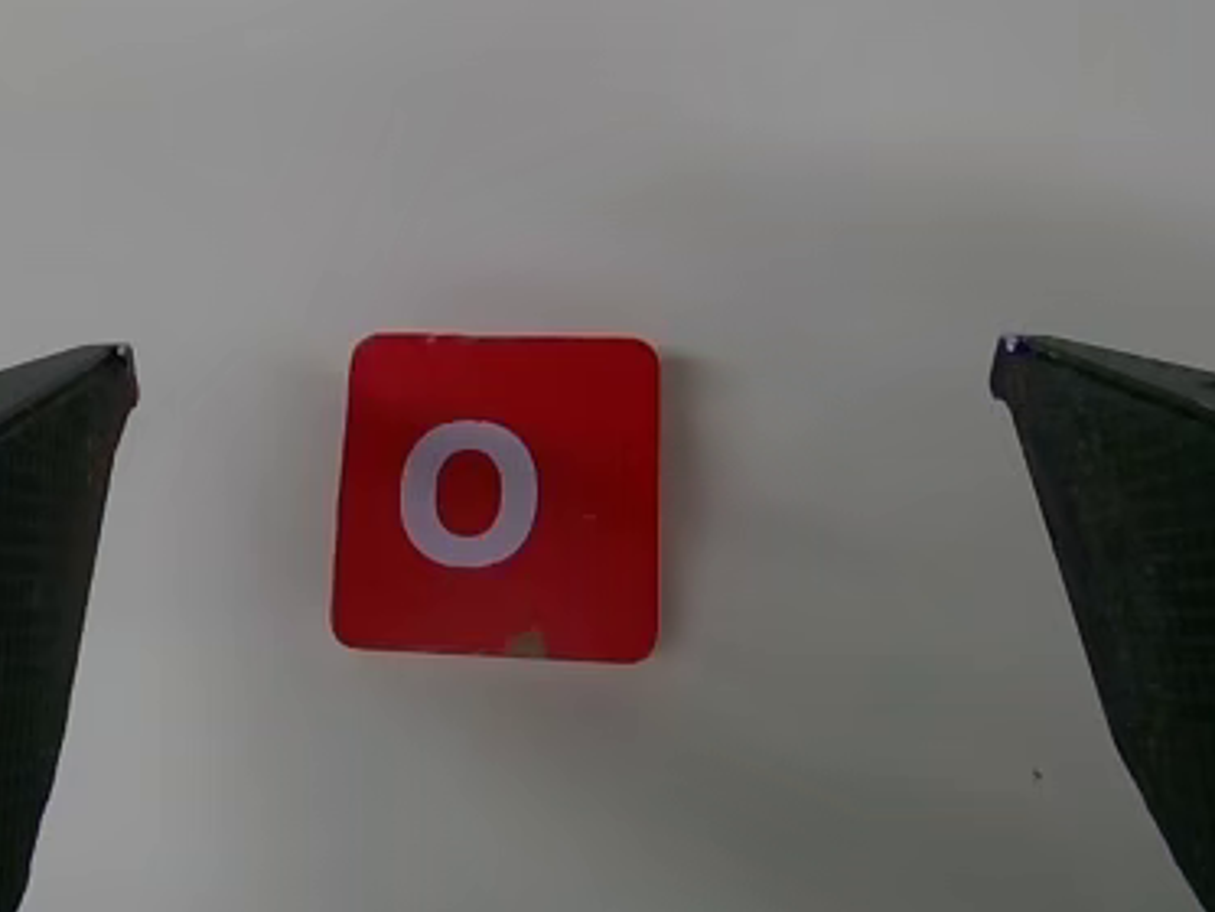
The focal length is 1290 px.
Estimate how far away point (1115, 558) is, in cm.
8.6
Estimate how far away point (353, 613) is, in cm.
11.7
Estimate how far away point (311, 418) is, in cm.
13.0
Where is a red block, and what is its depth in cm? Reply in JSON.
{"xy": [500, 526], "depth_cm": 11.8}
